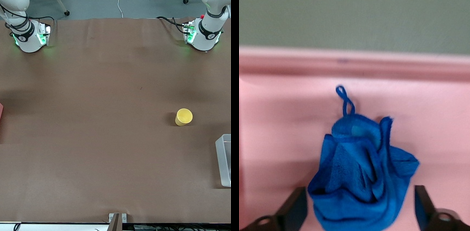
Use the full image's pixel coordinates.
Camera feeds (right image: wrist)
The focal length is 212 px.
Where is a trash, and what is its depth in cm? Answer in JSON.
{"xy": [359, 186], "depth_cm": 22.5}
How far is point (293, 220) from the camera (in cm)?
12.6
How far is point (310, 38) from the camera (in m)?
0.226
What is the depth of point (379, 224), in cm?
23.7
